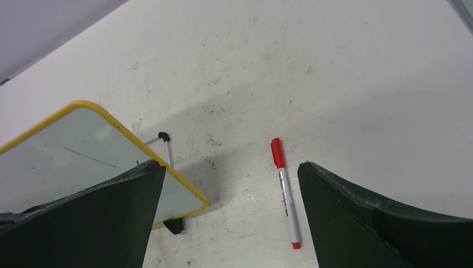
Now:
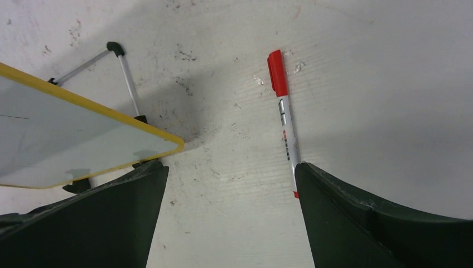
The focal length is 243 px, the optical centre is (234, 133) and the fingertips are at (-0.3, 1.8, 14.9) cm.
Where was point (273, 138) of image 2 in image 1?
[275, 201]
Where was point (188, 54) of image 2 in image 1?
[216, 141]
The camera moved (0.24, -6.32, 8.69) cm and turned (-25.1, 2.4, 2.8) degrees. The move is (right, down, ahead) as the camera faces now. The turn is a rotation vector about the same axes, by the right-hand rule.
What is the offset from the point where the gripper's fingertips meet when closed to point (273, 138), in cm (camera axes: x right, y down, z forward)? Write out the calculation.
Same point in image 1: (275, 201)
Lens distortion: small
With the camera's turn undone = (275, 201) rotated by (25.1, -2.4, -2.8) degrees = (264, 91)
Shift in y = 91 - 138 = -47 px
Pixels from centre = 91 - 133 = -42 px
Depth = (focal length * move down - pixels from centre * move ahead) / shift = (243 * (-6.32) - (-42) * 8.69) / (-47) = (-1535.76 - (-364.98)) / (-47) = -1170.78 / (-47) = 24.9 cm
Right of the camera = (x - centre x) * depth / focal length = (273 - 234) * 24.9 / 243 = 4.0 cm
Down from the camera = (y - centre y) * depth / focal length = (138 - 133) * 24.9 / 243 = 0.5 cm
Offset = (right, down, depth) - fingertips = (4.0, 0.5, 24.9) - (-0.3, 1.8, 14.9) = (4.3, -1.3, 10.0) cm
Would the fingertips close on that exact spot? no
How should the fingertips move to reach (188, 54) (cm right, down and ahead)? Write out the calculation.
Same point in image 1: (216, 141)
Lens distortion: small
With the camera's turn undone = (216, 141) rotated by (25.1, -2.4, -2.8) degrees = (201, 30)
Shift in y = 30 - 54 = -24 px
Pixels from centre = 30 - 133 = -103 px
Depth = (focal length * move down - pixels from centre * move ahead) / shift = (243 * (-6.32) - (-103) * 8.69) / (-24) = (-1535.76 - (-895.07)) / (-24) = -640.69 / (-24) = 26.7 cm
Right of the camera = (x - centre x) * depth / focal length = (188 - 234) * 26.7 / 243 = -5.1 cm
Down from the camera = (y - centre y) * depth / focal length = (54 - 133) * 26.7 / 243 = -8.7 cm
Offset = (right, down, depth) - fingertips = (-5.1, -8.7, 26.7) - (-0.3, 1.8, 14.9) = (-4.8, -10.5, 11.8) cm
Would the fingertips close on that exact spot? no
